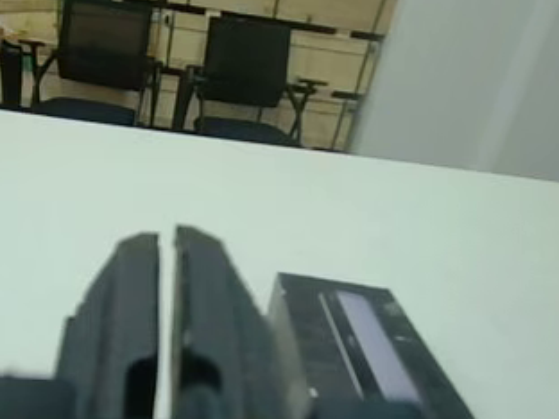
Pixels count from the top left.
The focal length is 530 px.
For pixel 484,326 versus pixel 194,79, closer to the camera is pixel 484,326.
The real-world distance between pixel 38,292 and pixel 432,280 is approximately 25 centimetres.
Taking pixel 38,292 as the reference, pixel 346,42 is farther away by 261 centimetres.
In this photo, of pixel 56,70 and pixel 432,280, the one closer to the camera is pixel 432,280.
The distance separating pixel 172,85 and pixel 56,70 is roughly 59 centimetres.
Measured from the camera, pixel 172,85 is 279 centimetres away.
